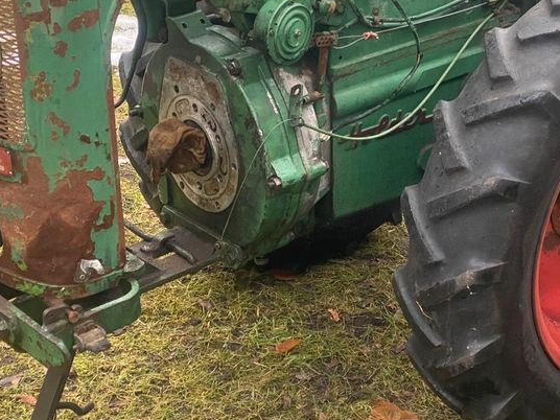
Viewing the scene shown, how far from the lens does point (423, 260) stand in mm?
2748

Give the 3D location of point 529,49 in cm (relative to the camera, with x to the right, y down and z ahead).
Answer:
(61, -39, 275)

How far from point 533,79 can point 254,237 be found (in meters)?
0.93

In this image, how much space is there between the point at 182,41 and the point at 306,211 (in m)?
0.60

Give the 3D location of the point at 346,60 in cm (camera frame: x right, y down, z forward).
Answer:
(19, -42, 317)

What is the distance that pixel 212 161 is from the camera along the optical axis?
318 cm

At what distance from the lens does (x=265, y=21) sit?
291cm

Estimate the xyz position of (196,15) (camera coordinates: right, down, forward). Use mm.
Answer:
(-229, -537, 3120)

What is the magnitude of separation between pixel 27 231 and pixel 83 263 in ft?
0.52

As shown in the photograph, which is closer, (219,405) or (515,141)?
(515,141)

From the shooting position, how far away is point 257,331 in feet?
12.3

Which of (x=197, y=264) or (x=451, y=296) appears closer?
(x=451, y=296)

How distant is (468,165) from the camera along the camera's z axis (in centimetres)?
270

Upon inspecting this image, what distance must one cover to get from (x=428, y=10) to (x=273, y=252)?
108 centimetres

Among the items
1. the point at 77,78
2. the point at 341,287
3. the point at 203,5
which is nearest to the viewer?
the point at 77,78

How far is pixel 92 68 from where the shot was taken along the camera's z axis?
8.72 feet

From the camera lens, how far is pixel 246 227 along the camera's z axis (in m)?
3.19

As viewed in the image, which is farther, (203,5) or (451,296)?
(203,5)

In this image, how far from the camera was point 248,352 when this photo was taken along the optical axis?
144 inches

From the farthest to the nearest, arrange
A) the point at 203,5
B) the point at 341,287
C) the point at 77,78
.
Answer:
the point at 341,287
the point at 203,5
the point at 77,78

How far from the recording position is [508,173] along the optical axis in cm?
266

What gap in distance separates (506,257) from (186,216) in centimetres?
110

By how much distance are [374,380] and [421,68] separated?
972 mm
